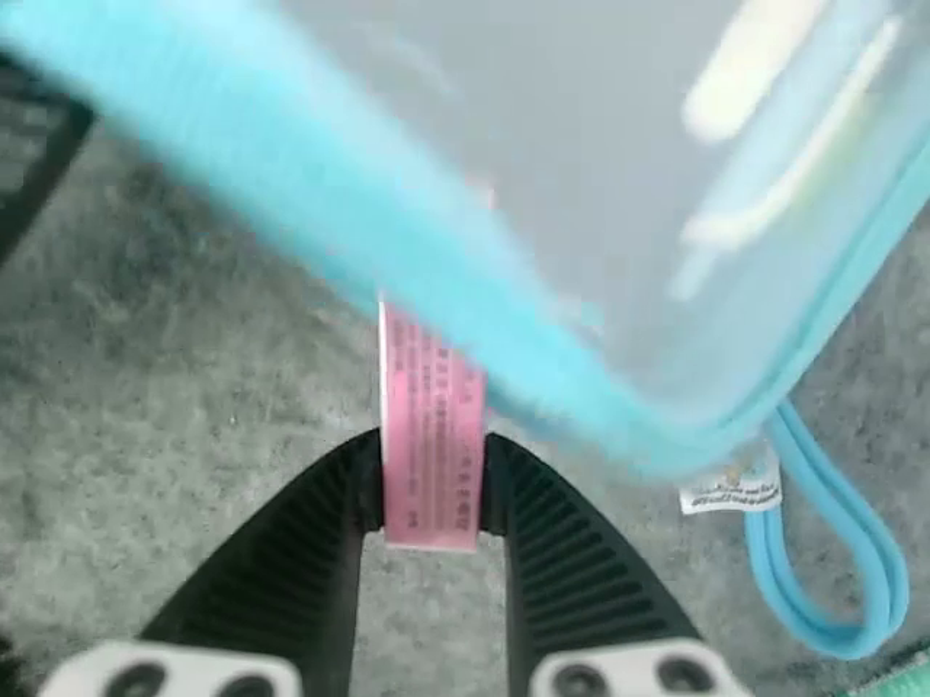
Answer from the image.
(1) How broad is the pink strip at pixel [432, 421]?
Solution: 1.9cm.
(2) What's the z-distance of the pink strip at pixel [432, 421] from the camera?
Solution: 11.7cm.
